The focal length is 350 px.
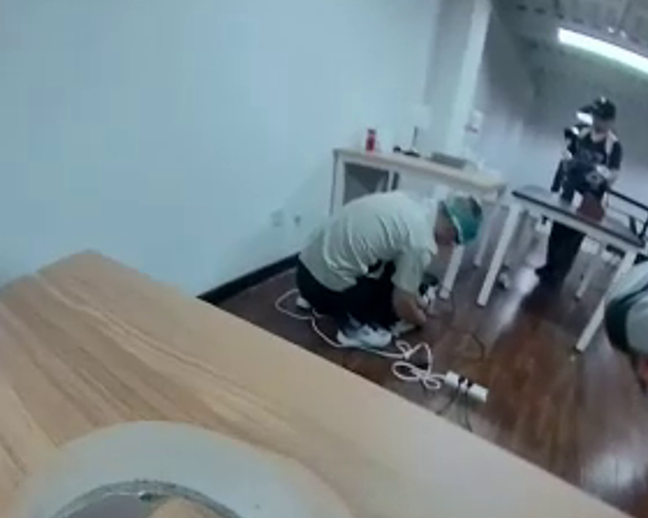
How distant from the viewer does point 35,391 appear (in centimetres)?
23.6

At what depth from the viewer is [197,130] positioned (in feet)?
4.837

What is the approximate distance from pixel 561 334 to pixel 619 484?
110.6 centimetres

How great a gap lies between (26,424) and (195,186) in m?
1.446

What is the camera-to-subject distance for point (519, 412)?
1250 millimetres

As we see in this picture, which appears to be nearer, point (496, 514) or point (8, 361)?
point (496, 514)

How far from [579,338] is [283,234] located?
1.853 meters

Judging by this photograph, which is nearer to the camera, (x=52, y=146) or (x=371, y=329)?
(x=52, y=146)

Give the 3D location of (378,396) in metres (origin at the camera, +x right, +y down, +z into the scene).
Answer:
(0.046, 0.112, 0.271)

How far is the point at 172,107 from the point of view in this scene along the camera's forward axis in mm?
1347

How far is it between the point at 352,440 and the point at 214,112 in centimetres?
156.9

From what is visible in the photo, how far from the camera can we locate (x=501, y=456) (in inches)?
8.66

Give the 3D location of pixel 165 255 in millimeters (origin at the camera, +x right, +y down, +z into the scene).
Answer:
(-684, -43, 1500)

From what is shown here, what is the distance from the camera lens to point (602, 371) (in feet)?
5.296

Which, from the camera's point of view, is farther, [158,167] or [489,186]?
[489,186]

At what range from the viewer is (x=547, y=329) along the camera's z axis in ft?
6.343

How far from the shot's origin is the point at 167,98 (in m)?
1.318
